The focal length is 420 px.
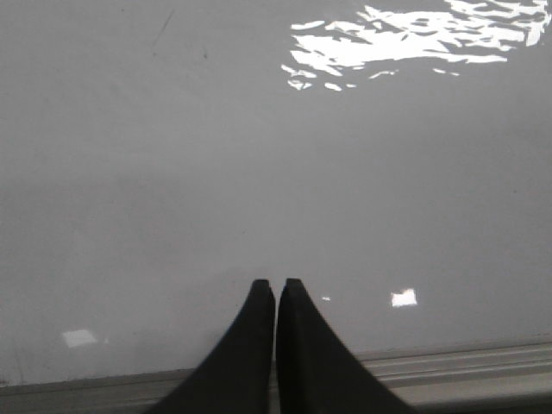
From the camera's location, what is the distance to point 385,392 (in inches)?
2.65

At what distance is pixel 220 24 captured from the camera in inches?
6.63

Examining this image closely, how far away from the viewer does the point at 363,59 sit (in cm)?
16.4

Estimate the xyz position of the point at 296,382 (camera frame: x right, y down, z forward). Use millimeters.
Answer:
(3, 32, 72)

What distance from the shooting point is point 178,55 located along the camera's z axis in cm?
16.8

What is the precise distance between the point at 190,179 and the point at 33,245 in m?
0.064

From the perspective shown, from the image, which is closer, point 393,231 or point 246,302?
point 246,302

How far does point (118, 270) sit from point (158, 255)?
0.016 m

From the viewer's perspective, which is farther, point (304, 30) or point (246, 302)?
point (304, 30)

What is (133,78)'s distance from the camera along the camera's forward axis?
0.550ft

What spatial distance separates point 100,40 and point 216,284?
0.107 metres

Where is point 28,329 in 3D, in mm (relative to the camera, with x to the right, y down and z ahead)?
(-91, 51, 157)

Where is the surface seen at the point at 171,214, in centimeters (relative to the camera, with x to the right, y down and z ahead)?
(-4.0, 0.9, 16.0)

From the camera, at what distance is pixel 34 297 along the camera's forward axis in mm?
159

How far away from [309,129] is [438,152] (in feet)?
0.157

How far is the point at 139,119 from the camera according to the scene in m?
0.165

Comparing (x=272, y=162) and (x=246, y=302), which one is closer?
(x=246, y=302)

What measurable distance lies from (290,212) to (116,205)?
0.215 ft

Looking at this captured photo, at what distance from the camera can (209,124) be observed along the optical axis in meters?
0.163

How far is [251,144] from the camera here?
0.161 m

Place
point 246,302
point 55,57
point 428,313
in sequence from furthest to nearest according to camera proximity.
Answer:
point 55,57 > point 428,313 > point 246,302

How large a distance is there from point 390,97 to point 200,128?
0.073 meters

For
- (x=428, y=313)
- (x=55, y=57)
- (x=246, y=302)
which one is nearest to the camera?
(x=246, y=302)
